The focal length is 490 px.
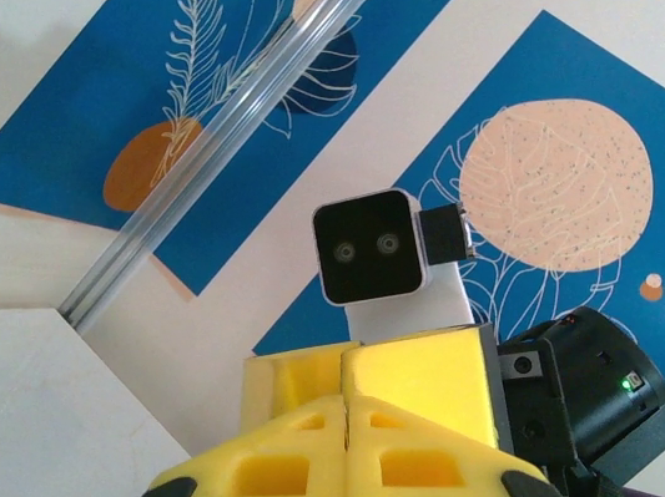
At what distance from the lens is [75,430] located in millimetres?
507

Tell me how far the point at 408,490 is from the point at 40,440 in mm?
516

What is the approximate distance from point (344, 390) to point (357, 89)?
653mm

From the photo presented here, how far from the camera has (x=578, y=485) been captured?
21.8 centimetres

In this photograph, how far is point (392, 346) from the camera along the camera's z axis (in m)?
0.106

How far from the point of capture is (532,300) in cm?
62.0

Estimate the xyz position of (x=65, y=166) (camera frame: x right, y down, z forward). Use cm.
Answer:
(-29.4, -9.1, 54.0)

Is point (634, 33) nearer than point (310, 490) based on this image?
No

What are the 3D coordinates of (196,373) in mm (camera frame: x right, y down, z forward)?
(-190, 175, 693)

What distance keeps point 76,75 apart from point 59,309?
1.227 feet

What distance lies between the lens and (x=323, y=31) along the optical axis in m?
0.702

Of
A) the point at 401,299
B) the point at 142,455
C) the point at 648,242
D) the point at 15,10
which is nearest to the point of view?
the point at 401,299

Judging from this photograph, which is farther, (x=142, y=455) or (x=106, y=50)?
(x=142, y=455)

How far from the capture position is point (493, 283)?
63.2cm

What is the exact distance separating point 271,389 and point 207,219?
0.636 m

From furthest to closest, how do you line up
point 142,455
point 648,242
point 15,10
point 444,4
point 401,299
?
1. point 444,4
2. point 648,242
3. point 142,455
4. point 15,10
5. point 401,299

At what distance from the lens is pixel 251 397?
0.396 ft

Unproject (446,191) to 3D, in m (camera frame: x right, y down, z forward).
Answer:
(0.153, -0.077, 0.657)

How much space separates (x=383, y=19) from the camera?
2.307ft

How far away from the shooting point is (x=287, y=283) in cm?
68.4

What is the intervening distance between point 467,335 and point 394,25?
26.77 inches

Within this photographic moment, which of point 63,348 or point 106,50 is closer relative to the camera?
point 106,50

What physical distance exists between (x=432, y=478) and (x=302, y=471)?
1.9cm
